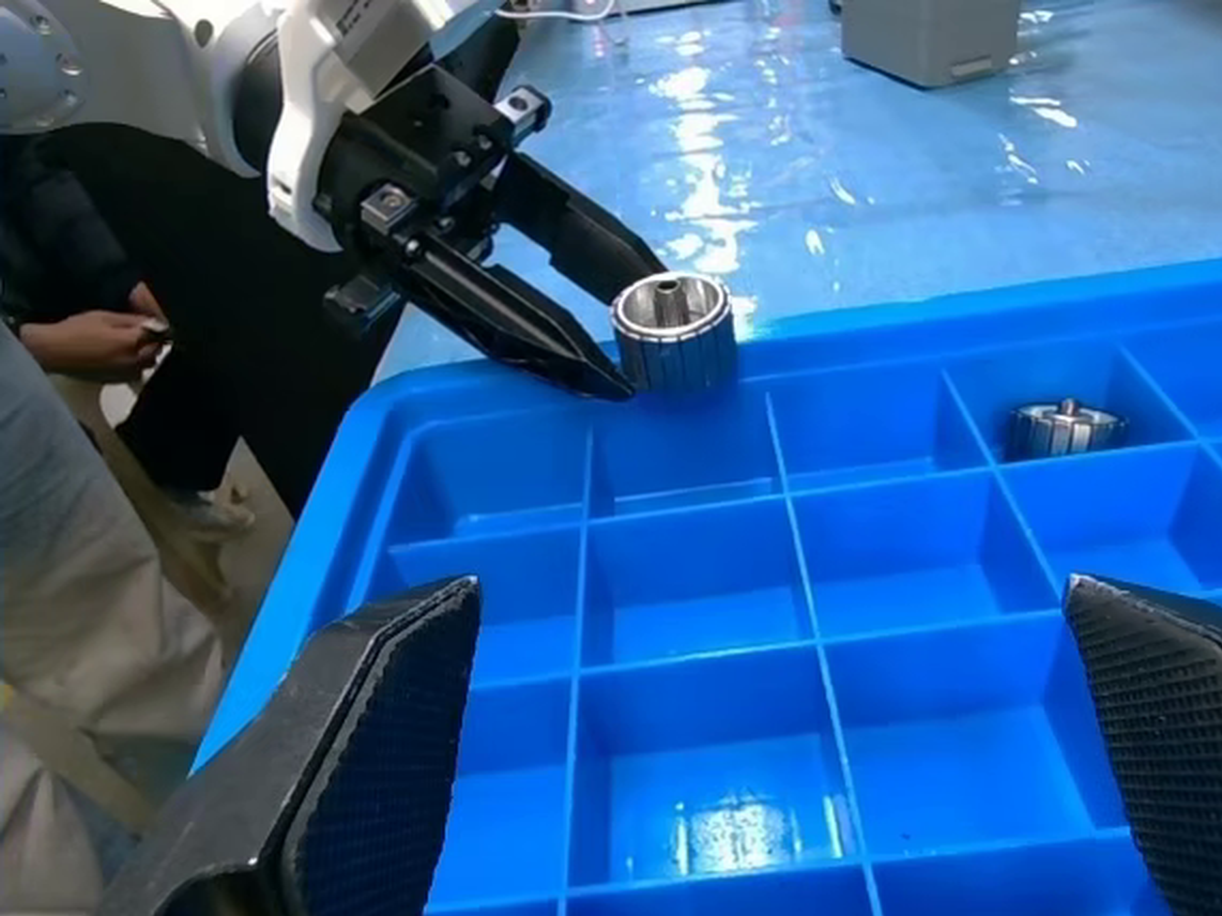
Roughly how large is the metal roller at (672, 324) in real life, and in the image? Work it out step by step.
Real size ≈ 3.5 cm
Edge pixels: (665, 272), (683, 393)
Size in pixels = √((683 - 665)² + (393 - 272)²) = 122 px
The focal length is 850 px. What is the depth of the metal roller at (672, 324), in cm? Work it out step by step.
Distance from the camera = focal length × real size / size in pixels = 850 × 3.5 / 122 = 24.4 cm
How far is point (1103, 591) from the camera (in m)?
0.095
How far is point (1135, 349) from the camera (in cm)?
24.0
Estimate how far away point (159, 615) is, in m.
0.799
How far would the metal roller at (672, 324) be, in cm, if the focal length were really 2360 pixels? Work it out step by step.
Distance from the camera = focal length × real size / size in pixels = 2360 × 3.5 / 122 = 67.7 cm
